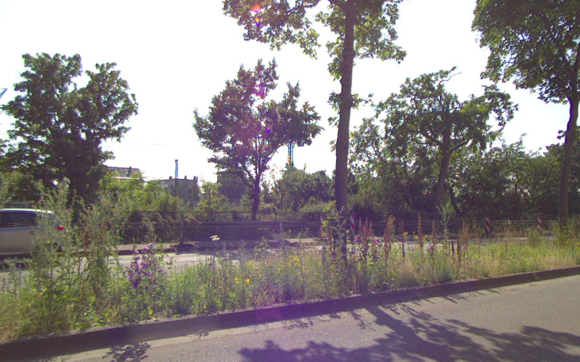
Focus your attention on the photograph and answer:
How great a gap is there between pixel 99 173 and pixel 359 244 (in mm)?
16065

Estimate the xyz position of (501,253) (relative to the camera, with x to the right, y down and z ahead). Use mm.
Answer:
(4548, 1505, 9275)

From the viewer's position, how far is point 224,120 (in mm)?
20012

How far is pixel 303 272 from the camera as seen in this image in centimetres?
629

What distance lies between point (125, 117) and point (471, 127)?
2130 centimetres

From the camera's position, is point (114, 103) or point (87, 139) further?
point (114, 103)

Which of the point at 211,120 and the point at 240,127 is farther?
the point at 211,120

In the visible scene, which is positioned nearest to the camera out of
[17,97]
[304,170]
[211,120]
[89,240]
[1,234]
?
[89,240]

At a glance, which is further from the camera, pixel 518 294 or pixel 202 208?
pixel 202 208

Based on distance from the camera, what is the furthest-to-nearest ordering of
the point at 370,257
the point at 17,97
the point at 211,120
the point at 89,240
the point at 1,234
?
the point at 211,120 > the point at 17,97 > the point at 1,234 > the point at 370,257 > the point at 89,240

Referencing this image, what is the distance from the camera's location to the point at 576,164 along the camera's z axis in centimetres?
4096

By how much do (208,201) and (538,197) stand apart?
3142 centimetres

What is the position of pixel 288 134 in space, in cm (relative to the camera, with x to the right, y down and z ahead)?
(-10, -209, 2012)

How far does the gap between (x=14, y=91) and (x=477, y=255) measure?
19.1 meters

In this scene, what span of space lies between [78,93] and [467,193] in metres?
32.2

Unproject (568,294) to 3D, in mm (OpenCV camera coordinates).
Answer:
(4473, 1770, 6947)

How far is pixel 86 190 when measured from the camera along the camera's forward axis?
1957 centimetres

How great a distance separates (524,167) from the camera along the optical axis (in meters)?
38.9

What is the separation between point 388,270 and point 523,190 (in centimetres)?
3909

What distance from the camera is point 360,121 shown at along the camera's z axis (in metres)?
28.5

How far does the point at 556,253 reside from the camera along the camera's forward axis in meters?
10.5

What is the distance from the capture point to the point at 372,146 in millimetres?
29406

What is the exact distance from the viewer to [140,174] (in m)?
27.1
